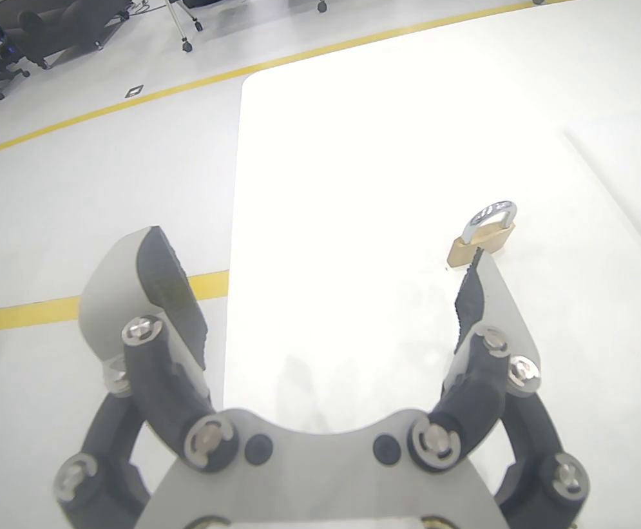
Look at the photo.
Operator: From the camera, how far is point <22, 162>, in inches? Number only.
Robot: 79.2
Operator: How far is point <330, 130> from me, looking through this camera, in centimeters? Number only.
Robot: 34.0
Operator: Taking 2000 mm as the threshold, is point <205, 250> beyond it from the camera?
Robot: No
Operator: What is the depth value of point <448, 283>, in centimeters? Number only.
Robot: 23.2
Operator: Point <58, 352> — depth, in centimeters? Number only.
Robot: 109.2
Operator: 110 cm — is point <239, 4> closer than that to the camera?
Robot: No
